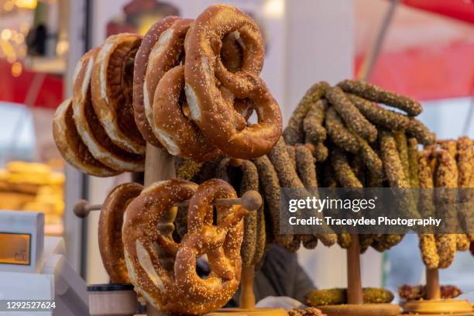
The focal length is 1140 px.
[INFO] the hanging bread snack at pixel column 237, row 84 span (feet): 0.7
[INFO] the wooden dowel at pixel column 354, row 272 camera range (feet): 6.1
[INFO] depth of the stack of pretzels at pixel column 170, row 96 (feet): 4.8
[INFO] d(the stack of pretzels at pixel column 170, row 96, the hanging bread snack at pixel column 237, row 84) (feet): 0.3
